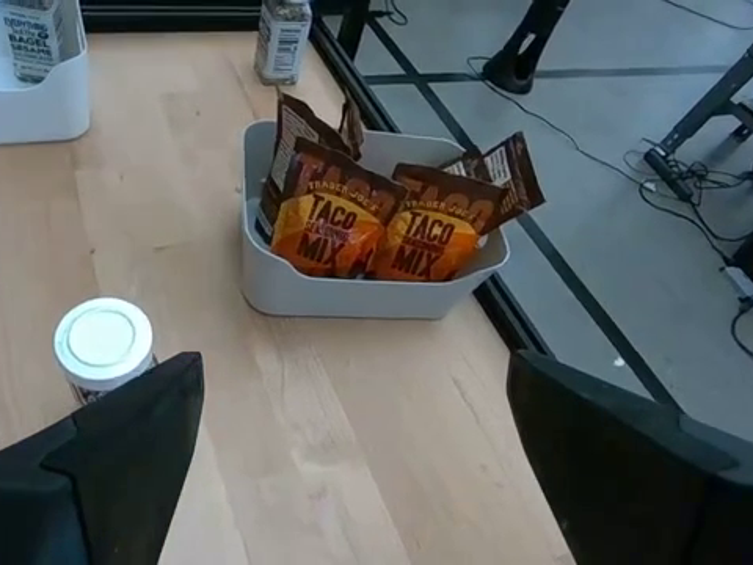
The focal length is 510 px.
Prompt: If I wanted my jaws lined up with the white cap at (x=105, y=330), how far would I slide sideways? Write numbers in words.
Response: Eleven centimetres left.

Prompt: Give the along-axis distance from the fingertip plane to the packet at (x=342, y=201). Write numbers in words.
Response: Twenty-five centimetres.

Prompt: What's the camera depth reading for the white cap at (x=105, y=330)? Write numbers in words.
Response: Twenty-four centimetres.

